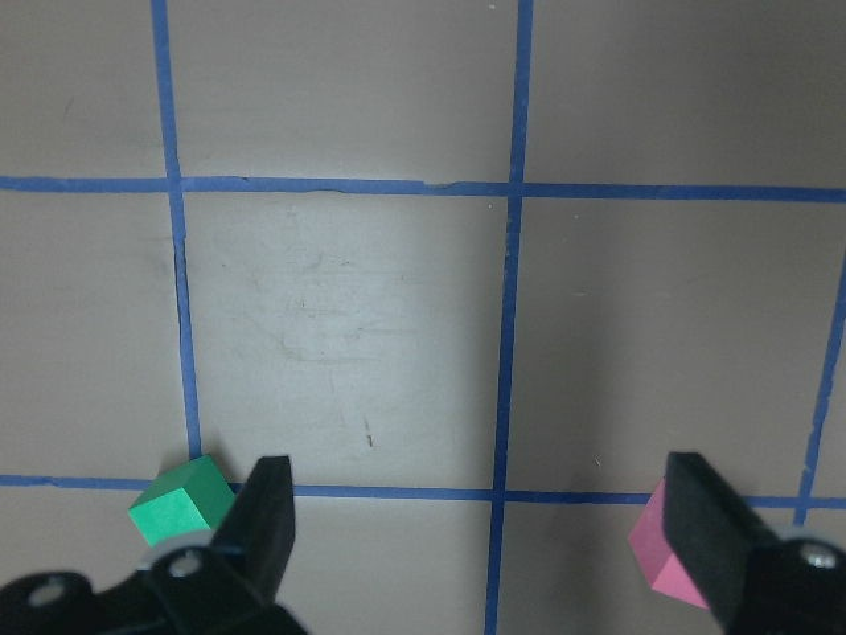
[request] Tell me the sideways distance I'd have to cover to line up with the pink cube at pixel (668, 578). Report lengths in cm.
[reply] Right: 15.0 cm.
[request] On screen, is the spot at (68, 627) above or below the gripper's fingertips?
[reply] Below.
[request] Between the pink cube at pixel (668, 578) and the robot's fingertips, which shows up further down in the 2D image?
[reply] The pink cube at pixel (668, 578).
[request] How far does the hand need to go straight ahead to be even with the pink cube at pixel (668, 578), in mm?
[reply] 248 mm.
